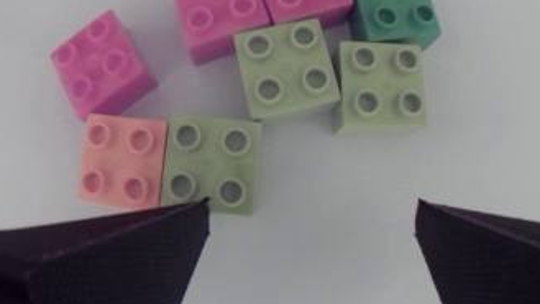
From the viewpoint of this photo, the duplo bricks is 5 inches away.
